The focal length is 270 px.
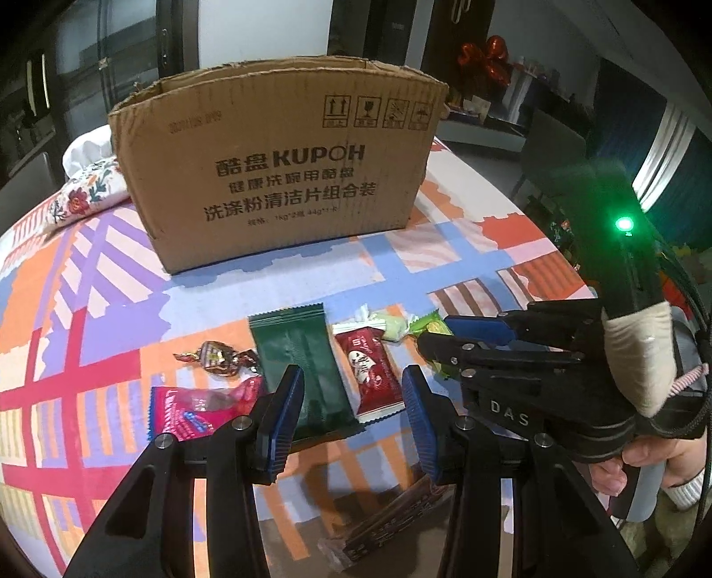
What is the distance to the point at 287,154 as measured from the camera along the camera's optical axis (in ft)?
0.521

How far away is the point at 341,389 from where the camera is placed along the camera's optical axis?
0.526 ft

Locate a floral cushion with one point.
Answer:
[84,195]

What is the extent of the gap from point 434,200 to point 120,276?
36.4cm

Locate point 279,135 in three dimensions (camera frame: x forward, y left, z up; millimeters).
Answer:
(145, 46, 105)

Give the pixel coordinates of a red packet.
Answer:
(371, 374)

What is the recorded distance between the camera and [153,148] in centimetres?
11.3

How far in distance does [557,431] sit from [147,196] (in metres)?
0.251

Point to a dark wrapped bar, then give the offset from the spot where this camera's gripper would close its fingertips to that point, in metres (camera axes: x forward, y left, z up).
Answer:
(383, 529), offset (-0.025, -0.016, -0.084)

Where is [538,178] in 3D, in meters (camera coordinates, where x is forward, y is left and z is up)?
(1.116, -1.003, 0.672)

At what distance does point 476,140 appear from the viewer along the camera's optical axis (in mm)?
2068

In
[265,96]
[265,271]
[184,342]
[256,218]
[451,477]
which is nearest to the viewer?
[451,477]

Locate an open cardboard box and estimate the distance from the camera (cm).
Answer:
[284, 178], 17.4 cm

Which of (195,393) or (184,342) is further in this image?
(184,342)

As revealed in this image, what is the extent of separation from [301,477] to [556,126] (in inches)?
60.08

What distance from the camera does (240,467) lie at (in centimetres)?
6.0

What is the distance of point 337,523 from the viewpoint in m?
0.118

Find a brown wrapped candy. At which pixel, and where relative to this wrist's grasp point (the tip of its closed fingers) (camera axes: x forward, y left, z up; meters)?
(218,356), offset (0.022, 0.083, 0.002)

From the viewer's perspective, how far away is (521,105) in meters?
2.110

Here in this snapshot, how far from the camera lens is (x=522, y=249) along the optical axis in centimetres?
28.0

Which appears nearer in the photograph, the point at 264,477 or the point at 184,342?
the point at 264,477

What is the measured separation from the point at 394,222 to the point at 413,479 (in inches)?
8.56

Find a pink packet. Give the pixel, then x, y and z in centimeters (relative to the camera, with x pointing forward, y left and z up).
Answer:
(200,409), at (12.1, 8.1, -5.7)
